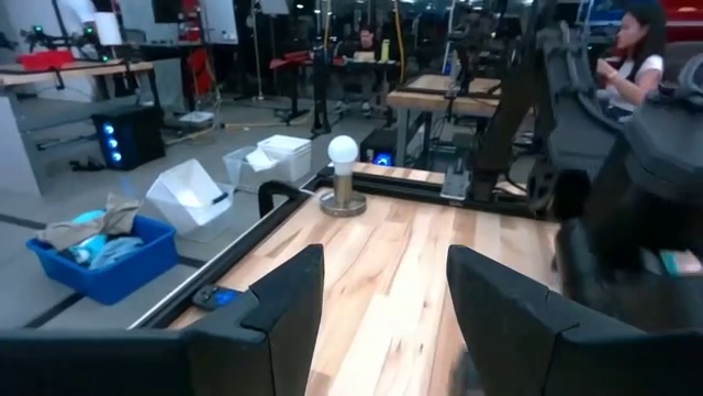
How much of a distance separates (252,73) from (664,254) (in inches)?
218.26

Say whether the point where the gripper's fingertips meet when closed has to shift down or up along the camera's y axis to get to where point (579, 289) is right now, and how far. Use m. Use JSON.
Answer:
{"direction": "down", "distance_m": 0.036}

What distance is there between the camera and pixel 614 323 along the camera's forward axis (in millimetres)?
61

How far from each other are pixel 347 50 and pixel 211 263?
398.8 cm

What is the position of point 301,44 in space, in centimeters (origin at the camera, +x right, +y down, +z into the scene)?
(-71.2, -208.8, 471.6)

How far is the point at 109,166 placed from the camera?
337.3 centimetres

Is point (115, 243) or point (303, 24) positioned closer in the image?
point (115, 243)

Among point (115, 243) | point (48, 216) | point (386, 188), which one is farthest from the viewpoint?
point (48, 216)

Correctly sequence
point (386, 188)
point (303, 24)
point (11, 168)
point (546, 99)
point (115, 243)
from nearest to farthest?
1. point (546, 99)
2. point (386, 188)
3. point (115, 243)
4. point (11, 168)
5. point (303, 24)

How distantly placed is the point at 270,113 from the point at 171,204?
119.21 inches

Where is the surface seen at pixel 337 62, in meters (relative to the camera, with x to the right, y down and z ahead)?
(-0.198, -1.596, 4.066)

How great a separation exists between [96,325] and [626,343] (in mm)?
2109

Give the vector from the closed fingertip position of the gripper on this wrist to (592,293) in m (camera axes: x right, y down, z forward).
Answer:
(0.132, 0.036, 0.101)

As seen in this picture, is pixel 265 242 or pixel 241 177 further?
pixel 241 177

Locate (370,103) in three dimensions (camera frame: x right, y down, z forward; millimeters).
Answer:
(210, -1310, 4777)

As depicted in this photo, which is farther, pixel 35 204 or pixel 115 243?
pixel 35 204

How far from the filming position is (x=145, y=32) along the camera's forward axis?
151.41 inches

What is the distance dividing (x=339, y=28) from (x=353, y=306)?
14.811 feet

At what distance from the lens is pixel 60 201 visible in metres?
2.773

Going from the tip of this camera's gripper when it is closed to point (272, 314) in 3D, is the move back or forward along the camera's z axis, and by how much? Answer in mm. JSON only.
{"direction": "back", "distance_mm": 45}

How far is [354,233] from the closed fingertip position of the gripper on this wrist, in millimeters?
576

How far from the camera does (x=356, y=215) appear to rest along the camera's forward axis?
75.3cm

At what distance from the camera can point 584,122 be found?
0.321m

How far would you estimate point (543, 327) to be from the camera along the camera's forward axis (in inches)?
2.41

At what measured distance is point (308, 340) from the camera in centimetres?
8.7

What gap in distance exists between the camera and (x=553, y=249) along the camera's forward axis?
64.3 centimetres

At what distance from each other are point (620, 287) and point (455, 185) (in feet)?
2.114
